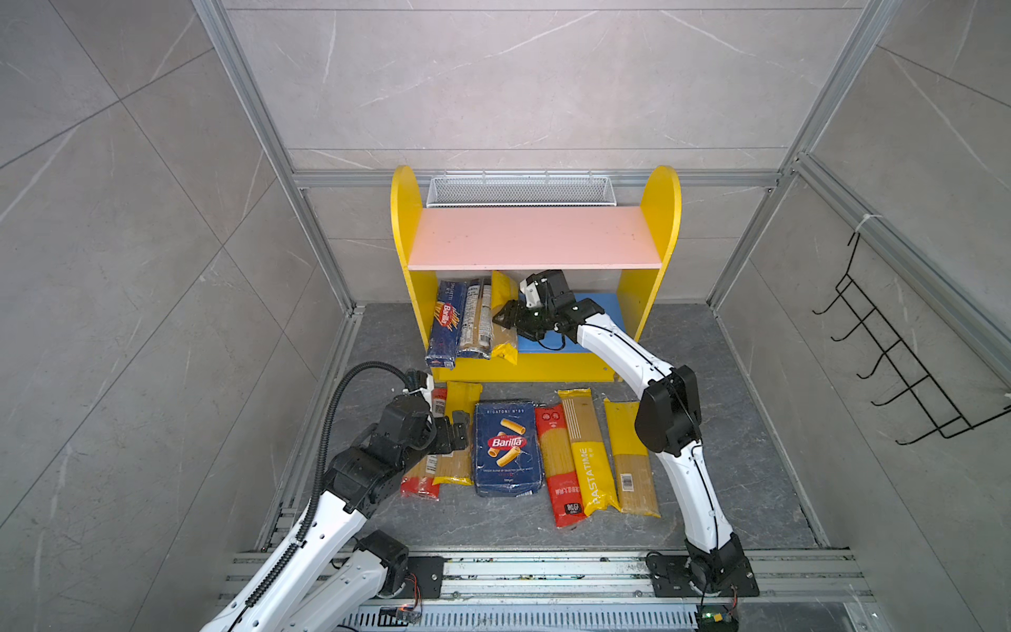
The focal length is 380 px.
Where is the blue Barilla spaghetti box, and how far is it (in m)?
(444, 336), 0.914 m
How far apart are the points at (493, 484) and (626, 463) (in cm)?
31.2
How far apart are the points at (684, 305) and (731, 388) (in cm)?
31.4
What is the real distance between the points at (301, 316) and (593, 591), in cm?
93.7
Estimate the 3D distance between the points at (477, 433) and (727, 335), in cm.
85.7
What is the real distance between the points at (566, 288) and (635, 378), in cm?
24.2
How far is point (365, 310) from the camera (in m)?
1.223
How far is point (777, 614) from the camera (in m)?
0.714
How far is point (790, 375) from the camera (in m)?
0.974
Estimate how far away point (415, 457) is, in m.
0.591
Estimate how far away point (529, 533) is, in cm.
80.7
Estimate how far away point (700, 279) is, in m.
1.207
